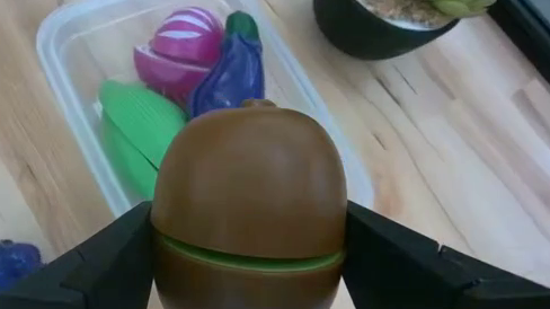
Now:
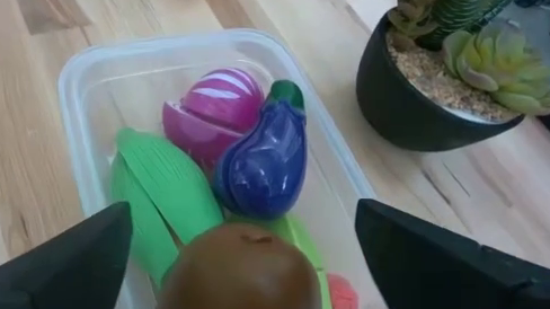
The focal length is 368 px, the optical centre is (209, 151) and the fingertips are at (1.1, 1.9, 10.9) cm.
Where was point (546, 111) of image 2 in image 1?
[475, 13]
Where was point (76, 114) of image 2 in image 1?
[58, 71]
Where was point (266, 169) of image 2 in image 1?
[231, 98]
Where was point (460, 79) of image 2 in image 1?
out of view
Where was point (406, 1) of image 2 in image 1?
out of view
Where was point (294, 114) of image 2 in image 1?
[249, 45]
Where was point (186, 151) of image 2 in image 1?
[160, 92]
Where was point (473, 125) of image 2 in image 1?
[413, 33]
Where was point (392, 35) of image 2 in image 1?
out of view
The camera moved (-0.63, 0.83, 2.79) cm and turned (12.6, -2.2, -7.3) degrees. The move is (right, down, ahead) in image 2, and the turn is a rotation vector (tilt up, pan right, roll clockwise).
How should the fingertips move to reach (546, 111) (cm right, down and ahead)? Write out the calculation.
In image 1: (475, 13)
Lens distortion: small
Corrected for the turn = (475, 13) rotated by (-12.6, 2.2, 7.3) degrees = (494, 131)
Disparity in x = 494 - 546 = -52 px
Pixels from centre = 494 - 209 = 285 px
Depth = (focal length · move right - pixels from centre · move ahead) / disparity = (368 · (-0.63) - 285 · 2.79) / (-52) = (-231.84 - 795.15) / (-52) = -1026.99 / (-52) = 19.7 cm
Right of the camera ≈ 18.3 cm
Down from the camera ≈ -2.2 cm
From the fingertips = (right, down, depth) - fingertips = (18.3, -2.2, 19.7) - (1.1, 1.9, 10.9) = (17.2, -4.1, 8.8) cm
Between the fingers? no
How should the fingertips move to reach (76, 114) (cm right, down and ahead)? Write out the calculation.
In image 1: (58, 71)
Lens distortion: small
Corrected for the turn = (58, 71) rotated by (-12.6, 2.2, 7.3) degrees = (84, 137)
Disparity in y = 137 - 114 = 23 px
Pixels from centre = 137 - 151 = -14 px
Depth = (focal length · move down - pixels from centre · move ahead) / disparity = (368 · 0.83 - (-14) · 2.79) / 23 = (305.44 - (-39.06)) / 23 = 344.5 / 23 = 15.0 cm
Right of the camera = (x - centre x) · depth / focal length = (76 - 209) · 15.0 / 368 = -5.4 cm
Down from the camera = (y - centre y) · depth / focal length = (114 - 151) · 15.0 / 368 = -1.5 cm
From the fingertips = (right, down, depth) - fingertips = (-5.4, -1.5, 15.0) - (1.1, 1.9, 10.9) = (-6.5, -3.4, 4.1) cm
Between the fingers? no
